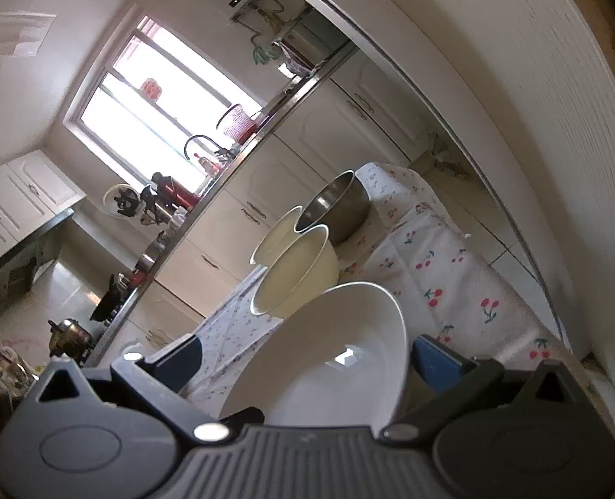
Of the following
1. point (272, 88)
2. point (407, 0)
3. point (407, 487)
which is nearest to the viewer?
point (407, 487)

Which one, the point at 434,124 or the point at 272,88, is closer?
the point at 434,124

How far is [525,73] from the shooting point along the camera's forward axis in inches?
5.92

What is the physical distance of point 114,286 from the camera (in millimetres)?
1687

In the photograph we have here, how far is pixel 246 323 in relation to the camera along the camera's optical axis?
16.33 inches

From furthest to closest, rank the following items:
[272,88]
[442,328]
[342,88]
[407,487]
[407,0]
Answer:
[272,88]
[342,88]
[407,0]
[442,328]
[407,487]

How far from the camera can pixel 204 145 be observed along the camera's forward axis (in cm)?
187.2

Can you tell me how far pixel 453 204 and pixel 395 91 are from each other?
22.40 inches

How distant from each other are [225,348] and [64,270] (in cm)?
207.6

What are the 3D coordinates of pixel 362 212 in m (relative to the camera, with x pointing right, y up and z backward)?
(0.059, 0.040, -0.340)

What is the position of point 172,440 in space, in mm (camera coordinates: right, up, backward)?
(-26, -36, -50)

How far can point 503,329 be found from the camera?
0.411 ft

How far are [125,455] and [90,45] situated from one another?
2.469 meters

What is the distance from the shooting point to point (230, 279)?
5.812 ft

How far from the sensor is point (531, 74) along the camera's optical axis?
0.144 metres

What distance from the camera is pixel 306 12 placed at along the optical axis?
1265 millimetres

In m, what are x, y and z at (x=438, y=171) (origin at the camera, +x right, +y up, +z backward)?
(0.609, 0.370, -1.388)

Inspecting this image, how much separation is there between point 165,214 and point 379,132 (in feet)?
4.581

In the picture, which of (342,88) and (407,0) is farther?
(342,88)

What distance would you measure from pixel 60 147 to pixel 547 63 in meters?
2.680

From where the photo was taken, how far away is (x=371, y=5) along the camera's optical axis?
225mm

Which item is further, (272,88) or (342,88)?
(272,88)

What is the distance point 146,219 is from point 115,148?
1.999 ft
